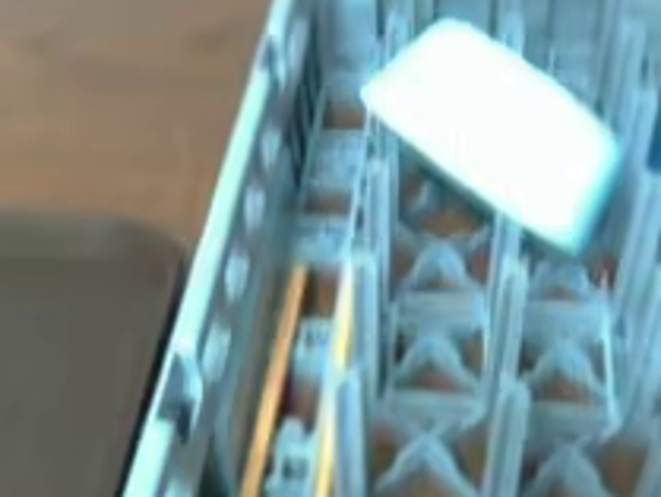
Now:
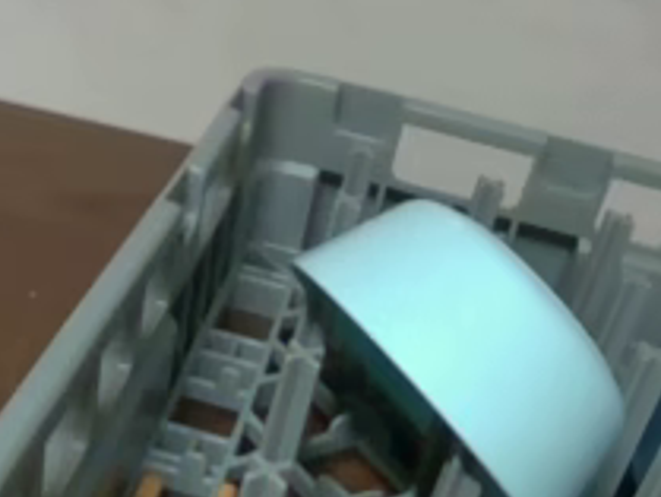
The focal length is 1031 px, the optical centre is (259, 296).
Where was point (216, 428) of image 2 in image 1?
[338, 210]
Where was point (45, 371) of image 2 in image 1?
[212, 229]
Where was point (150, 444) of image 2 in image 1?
[293, 234]
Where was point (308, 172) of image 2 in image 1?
out of view
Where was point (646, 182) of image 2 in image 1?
out of view
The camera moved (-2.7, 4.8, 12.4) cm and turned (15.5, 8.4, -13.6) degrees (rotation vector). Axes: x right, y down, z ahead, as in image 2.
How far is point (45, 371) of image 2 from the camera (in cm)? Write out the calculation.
In image 1: (212, 229)
Lens distortion: small
With the camera's turn undone = (212, 229) rotated by (-15.5, -8.4, 13.6) degrees = (41, 482)
Parallax in y = 482 − 371 = 111 px
Pixels from centre = 482 − 296 = 186 px
Depth = (focal length × move down − pixels from centre × move ahead) / parallax = (1031 × 4.8 − 186 × 12.4) / 111 = (4948.8 − 2306.4) / 111 = 2642.4 / 111 = 23.8 cm
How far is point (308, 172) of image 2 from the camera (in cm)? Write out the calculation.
In image 1: out of view, so can't triangulate
Depth by eye ≈ 47.4 cm
